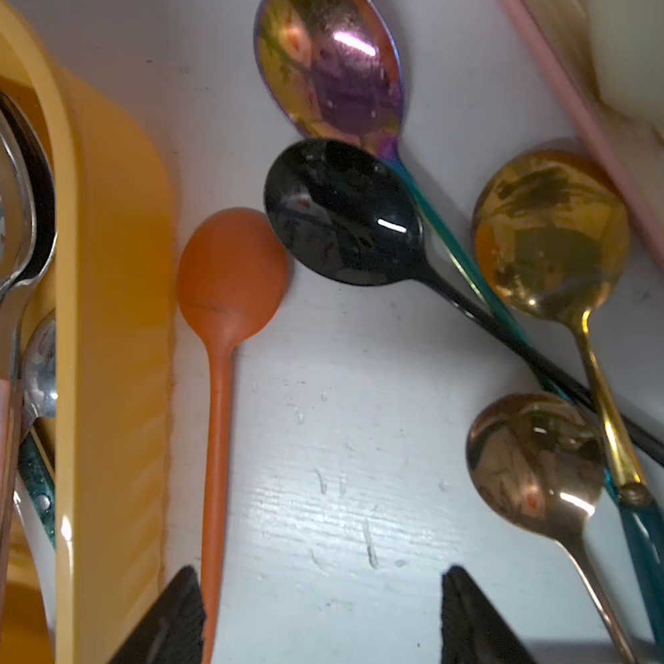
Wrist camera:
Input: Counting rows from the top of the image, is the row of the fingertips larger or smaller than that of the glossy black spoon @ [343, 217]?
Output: larger
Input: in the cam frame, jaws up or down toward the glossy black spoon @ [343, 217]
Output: up
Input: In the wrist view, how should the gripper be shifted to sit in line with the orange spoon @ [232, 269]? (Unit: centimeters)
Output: left by 2.8 cm / up by 3.9 cm
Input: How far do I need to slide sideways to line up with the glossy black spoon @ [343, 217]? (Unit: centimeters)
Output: right by 0.8 cm
